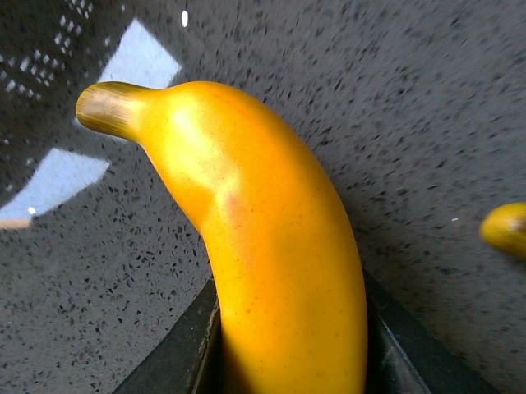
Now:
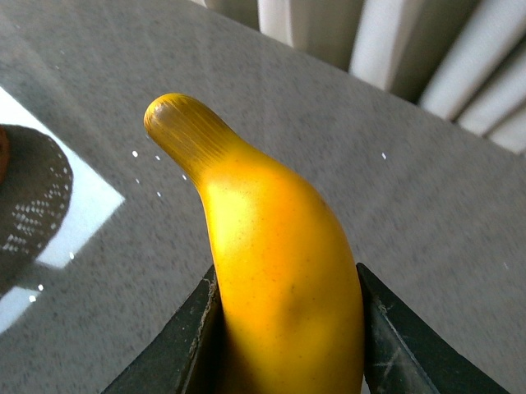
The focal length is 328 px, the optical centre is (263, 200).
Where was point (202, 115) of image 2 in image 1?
moved
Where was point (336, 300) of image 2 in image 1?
moved
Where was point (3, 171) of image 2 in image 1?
out of view
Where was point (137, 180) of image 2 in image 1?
out of view
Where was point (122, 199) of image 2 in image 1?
out of view
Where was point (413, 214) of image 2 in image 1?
out of view
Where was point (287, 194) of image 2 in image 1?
moved
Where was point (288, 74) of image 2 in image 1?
out of view
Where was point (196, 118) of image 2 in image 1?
moved
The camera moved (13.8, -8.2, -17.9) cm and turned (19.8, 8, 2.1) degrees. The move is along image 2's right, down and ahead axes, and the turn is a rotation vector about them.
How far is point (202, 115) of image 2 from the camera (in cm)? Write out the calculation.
Match in image 1: it moved, so can't triangulate
Estimated depth ≈ 9.7 cm
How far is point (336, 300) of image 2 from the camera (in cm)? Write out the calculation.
Match in image 1: it moved, so can't triangulate
Estimated depth ≈ 7.5 cm
